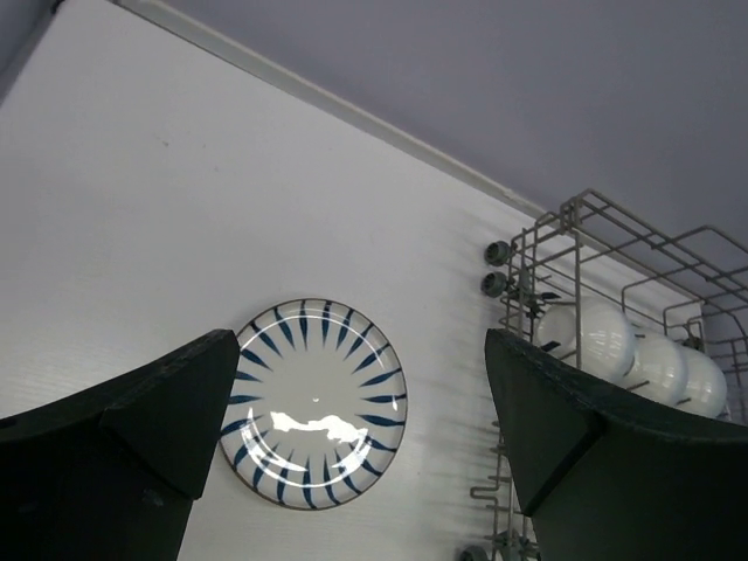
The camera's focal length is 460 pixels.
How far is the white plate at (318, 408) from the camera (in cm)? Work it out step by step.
Real span ≈ 20.0 cm
Edges: (299, 507), (335, 302)
Span in the image = √((335 - 299)² + (507 - 302)²) = 208 px
Depth = focal length · real span / span in the image = 460 · 20.0 / 208 = 44.2 cm
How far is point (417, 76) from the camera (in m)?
0.54
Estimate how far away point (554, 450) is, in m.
0.09
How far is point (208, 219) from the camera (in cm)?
45.8
